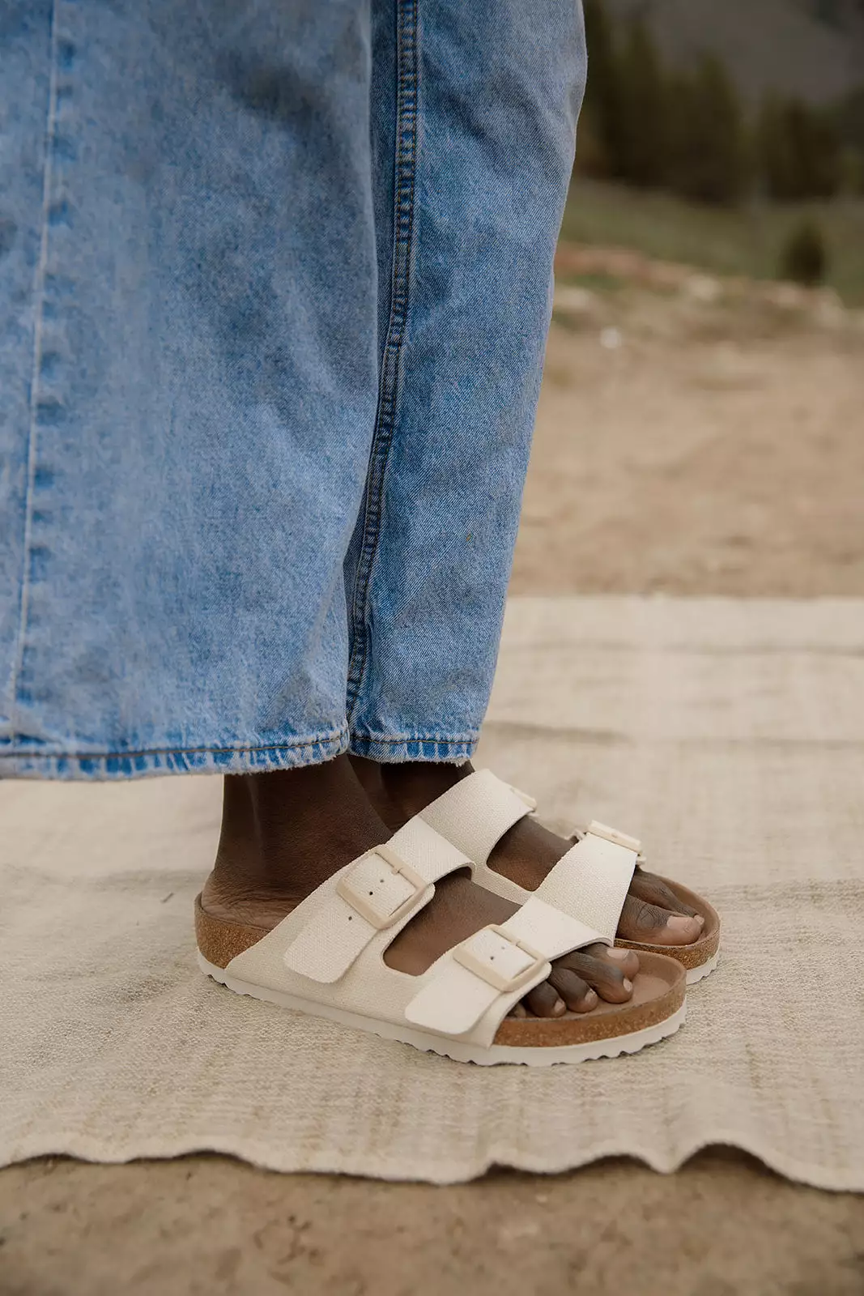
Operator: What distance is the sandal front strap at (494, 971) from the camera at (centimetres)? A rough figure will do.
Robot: 90 centimetres
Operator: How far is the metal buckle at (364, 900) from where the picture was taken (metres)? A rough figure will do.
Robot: 0.93 metres
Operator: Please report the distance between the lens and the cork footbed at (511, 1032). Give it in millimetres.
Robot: 897 millimetres
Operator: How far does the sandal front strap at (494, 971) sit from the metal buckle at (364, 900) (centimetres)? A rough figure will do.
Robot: 8 centimetres
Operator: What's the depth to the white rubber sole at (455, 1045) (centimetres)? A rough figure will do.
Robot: 90 centimetres
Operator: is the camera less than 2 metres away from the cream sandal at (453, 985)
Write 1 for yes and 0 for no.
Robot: 1
